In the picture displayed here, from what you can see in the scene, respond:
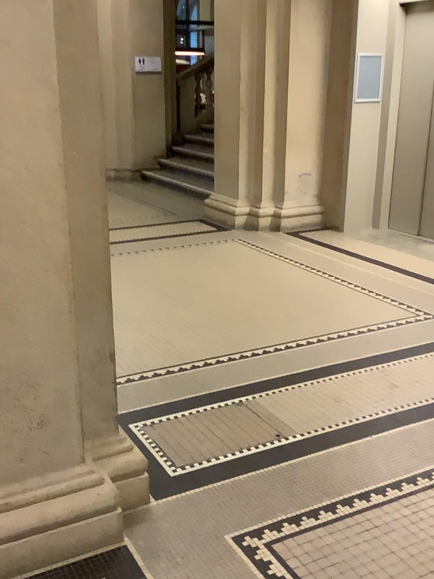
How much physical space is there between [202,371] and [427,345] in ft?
4.62

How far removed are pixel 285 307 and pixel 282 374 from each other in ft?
3.57

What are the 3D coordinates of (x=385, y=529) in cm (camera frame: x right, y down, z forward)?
(60, 86, 246)

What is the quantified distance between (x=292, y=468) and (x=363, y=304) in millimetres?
2205

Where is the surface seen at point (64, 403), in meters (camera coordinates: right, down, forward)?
(-0.51, 0.38, 2.27)

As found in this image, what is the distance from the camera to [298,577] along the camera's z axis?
7.27ft

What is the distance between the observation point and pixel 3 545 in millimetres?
2195

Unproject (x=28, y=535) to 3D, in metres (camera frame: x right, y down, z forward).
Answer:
(-0.62, 0.80, 2.23)

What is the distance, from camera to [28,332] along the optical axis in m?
2.14

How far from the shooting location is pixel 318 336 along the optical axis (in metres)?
4.29

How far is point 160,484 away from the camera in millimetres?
2709

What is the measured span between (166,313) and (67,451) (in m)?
2.35

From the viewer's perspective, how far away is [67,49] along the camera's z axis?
82.7 inches

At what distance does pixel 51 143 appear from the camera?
82.4 inches

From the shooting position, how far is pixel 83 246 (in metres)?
2.27

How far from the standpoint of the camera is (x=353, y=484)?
2.73 meters
